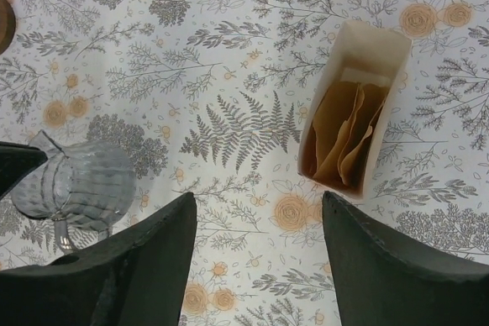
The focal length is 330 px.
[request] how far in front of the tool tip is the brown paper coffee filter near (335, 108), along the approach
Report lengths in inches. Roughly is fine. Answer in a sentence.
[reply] Along the gripper's pointing direction, the brown paper coffee filter near (335, 108) lies ahead of the fingertips by 6 inches.
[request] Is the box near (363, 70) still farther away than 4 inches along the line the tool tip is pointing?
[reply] yep
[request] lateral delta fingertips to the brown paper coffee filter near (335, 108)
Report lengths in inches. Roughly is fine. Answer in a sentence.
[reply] The lateral offset of the brown paper coffee filter near (335, 108) from the gripper fingertips is 3 inches right.
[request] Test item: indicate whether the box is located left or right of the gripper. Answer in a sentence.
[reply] To reach the box, the hand has to go right.
